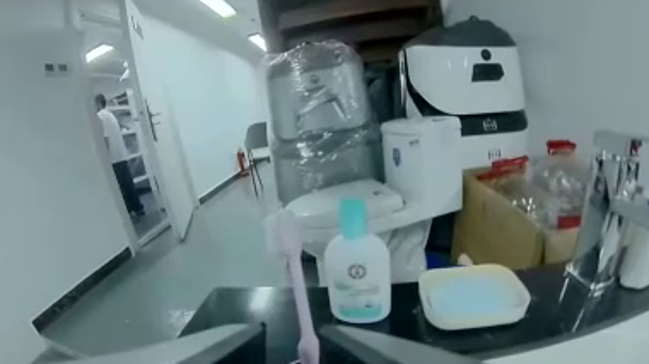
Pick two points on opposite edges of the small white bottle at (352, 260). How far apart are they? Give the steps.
Real size ≈ 6.0 cm
Opposite edges: (325, 260), (390, 260)
Apparent size = 390 - 325 = 65 px
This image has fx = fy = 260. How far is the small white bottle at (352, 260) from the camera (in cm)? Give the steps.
Distance = focal length * real size / apparent size = 260 * 6.0 / 65 = 24.0 cm
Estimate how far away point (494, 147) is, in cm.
96.3
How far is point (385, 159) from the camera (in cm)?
109.8
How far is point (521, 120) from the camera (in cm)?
94.0
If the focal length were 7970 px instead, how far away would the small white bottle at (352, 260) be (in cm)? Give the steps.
Distance = focal length * real size / apparent size = 7970 * 6.0 / 65 = 735.7 cm
